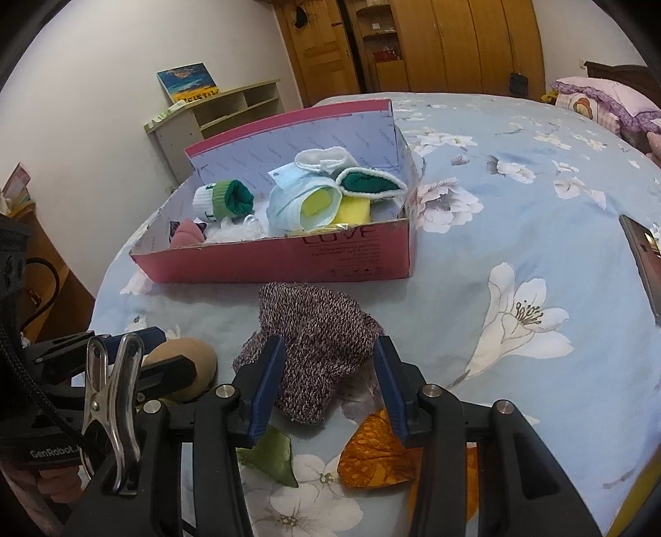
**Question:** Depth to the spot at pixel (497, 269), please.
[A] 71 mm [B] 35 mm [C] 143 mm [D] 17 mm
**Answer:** C

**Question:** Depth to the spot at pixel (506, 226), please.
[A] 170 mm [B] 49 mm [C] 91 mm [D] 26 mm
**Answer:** A

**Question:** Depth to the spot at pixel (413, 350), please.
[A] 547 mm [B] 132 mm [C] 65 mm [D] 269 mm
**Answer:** B

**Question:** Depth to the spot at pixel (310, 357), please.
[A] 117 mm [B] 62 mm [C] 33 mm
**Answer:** A

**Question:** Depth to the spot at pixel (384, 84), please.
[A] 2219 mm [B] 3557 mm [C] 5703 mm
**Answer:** A

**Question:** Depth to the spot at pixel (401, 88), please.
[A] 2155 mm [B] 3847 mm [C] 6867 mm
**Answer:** A

